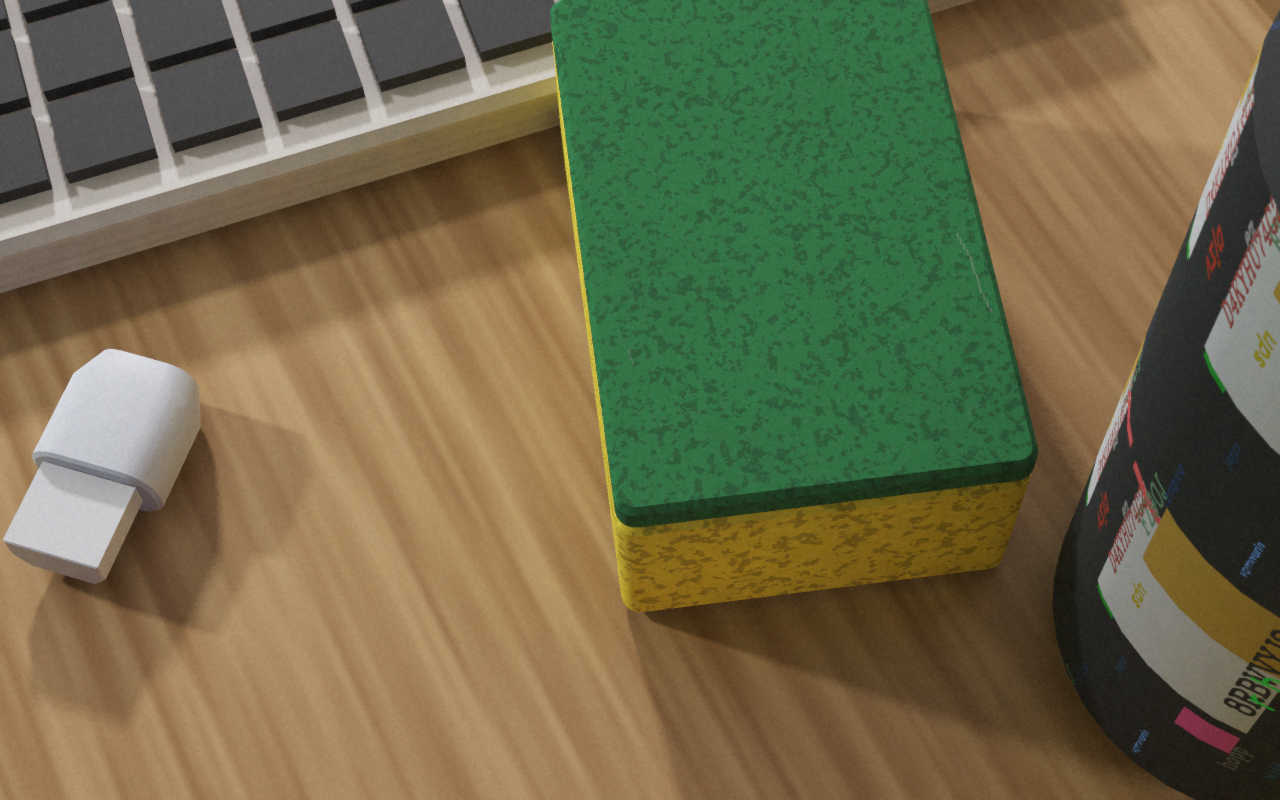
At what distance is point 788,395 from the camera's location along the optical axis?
0.974 feet

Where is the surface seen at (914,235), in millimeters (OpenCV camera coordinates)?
(43, -26, 310)

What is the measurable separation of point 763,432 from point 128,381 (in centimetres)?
11.0

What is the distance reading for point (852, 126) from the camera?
1.050 ft

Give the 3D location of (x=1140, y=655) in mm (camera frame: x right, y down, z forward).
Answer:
(70, 36, 279)

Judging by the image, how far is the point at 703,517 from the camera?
0.29m

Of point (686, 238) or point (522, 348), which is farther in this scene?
point (522, 348)

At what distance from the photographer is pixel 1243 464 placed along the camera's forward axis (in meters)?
0.23

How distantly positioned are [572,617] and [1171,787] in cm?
9.7

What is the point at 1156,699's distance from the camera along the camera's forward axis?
283 mm

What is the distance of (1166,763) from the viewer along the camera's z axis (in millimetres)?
296

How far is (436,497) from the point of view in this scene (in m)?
0.33

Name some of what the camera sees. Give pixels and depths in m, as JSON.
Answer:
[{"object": "plug", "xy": [104, 462], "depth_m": 0.323}]

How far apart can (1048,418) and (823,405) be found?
2.37 inches

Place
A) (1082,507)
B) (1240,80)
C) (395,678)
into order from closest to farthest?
1. (1082,507)
2. (395,678)
3. (1240,80)

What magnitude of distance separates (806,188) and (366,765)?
0.11 m

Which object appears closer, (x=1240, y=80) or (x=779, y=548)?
(x=779, y=548)

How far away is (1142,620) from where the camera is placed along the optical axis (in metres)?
0.27
